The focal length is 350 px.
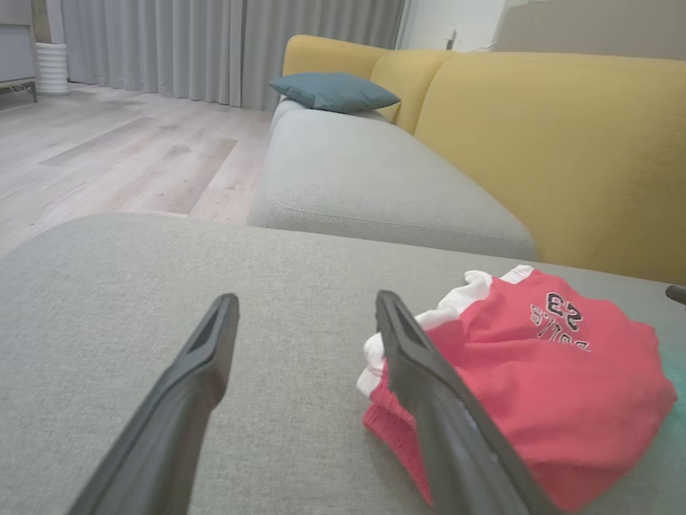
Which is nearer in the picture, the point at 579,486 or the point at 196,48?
the point at 579,486

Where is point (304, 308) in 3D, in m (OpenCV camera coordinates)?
(-0.033, 0.044, 0.297)

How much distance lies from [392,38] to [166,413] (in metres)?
3.91

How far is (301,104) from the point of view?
1.67 meters

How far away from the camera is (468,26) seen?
6.378ft

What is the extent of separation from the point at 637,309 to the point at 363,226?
0.38 metres

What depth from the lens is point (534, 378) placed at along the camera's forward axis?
0.23 metres

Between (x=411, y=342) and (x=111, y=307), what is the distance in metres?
0.27

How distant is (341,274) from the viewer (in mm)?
361

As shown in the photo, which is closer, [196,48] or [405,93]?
[405,93]

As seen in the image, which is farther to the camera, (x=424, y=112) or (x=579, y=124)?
(x=424, y=112)

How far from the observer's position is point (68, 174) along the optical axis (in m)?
1.32

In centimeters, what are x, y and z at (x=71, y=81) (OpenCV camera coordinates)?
(-264.4, -173.4, 314.1)

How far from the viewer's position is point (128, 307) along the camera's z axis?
0.852 ft

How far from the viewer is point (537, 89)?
872 millimetres

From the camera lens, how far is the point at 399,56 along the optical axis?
206.4 cm

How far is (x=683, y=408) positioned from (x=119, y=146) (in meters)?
2.15

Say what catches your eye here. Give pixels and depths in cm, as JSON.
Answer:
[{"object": "grey sofa seat", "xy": [376, 179], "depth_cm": 73.2}, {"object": "yellow backrest", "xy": [597, 142], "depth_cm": 67.2}, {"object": "blue-grey pillow", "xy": [334, 91], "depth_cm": 159.4}]
